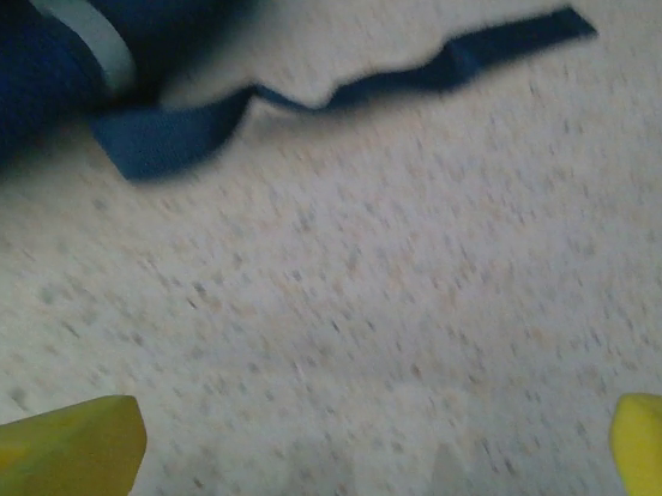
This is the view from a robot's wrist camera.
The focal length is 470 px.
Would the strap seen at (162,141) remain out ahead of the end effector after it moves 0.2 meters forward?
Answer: nope
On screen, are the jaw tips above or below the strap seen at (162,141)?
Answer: The jaw tips appear below the strap seen at (162,141) in the frame.
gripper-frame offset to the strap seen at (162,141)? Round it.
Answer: Shift 8 centimeters to the left, 3 centimeters up and 10 centimeters forward.
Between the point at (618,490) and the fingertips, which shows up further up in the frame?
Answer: The fingertips are further up in the frame.
